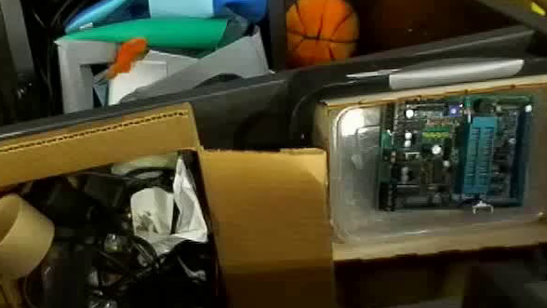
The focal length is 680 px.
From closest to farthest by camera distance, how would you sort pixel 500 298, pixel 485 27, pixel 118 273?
pixel 500 298, pixel 118 273, pixel 485 27

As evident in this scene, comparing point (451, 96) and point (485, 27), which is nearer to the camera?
point (451, 96)

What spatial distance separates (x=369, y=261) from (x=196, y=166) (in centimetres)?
17.2

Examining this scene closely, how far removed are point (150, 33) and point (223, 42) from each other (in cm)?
9.8

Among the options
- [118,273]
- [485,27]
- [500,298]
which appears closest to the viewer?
[500,298]

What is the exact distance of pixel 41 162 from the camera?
55.7cm

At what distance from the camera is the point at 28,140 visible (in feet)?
1.834

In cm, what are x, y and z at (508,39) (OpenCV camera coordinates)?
(20.8, -10.1, 67.9)

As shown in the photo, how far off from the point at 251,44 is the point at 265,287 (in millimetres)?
406

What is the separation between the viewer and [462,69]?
24.15 inches

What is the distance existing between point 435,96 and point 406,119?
29 mm

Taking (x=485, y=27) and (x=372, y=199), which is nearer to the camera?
(x=372, y=199)

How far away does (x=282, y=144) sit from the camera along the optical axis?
0.644 m

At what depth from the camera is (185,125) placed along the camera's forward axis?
582 millimetres

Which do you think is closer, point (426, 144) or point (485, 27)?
point (426, 144)

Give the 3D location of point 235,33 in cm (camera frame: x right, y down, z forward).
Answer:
(-5.3, -16.1, 93.5)

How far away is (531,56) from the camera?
2.238ft

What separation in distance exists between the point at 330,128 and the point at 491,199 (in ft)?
0.519

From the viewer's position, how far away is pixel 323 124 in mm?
592

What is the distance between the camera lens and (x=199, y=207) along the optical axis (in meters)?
0.602

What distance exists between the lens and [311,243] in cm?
60.1

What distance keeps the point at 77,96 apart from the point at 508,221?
0.554 metres

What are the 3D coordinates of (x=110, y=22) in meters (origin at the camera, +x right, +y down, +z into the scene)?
(-0.222, -0.179, 0.926)
